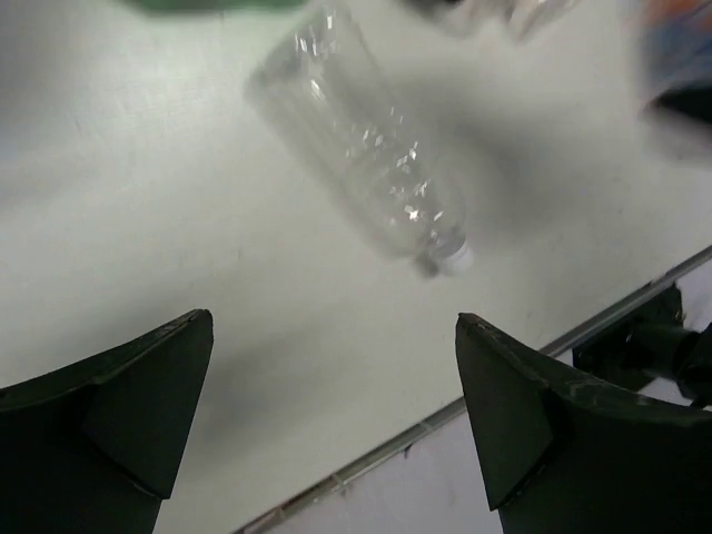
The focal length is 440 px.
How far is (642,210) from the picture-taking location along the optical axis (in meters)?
0.51

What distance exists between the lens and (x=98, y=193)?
0.856 ft

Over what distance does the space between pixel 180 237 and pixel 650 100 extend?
0.52 m

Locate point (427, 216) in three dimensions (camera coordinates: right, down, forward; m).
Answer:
(0.068, -0.047, 0.371)

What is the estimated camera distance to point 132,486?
0.10m

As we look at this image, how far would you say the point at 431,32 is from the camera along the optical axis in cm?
34.7

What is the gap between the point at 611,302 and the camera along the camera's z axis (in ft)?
1.65

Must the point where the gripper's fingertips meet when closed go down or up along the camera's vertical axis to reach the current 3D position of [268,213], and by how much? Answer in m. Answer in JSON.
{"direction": "up", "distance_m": 0.058}

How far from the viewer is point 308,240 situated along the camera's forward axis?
0.33 metres

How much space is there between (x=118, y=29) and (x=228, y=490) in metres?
0.32

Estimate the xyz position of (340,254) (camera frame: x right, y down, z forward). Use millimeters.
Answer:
(-5, -13, 340)

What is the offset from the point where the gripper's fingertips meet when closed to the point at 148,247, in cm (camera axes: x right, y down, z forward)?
(-12.2, -3.2, 12.8)

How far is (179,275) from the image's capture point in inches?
11.39

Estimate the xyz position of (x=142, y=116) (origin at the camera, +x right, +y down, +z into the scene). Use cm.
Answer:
(-12.6, -9.5, 26.6)

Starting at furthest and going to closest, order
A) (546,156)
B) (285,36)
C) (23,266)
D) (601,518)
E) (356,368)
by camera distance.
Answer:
(546,156)
(356,368)
(285,36)
(23,266)
(601,518)

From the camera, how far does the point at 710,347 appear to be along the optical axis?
16.68 inches

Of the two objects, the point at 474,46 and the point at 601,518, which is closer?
the point at 601,518

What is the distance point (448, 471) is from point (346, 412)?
5.44 inches

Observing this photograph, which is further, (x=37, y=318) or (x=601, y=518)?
(x=37, y=318)

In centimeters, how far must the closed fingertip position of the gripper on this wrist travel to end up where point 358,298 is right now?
20.4

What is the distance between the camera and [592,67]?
435mm

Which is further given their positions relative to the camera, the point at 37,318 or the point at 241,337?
the point at 241,337

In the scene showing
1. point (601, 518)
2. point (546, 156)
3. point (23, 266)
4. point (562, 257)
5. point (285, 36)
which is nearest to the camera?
point (601, 518)

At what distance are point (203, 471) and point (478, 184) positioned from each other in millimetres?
325

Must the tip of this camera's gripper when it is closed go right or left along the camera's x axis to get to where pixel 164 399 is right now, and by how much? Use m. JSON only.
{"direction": "left", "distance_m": 0.042}

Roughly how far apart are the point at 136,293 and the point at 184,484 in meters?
0.14

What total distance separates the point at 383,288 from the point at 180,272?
0.16 m
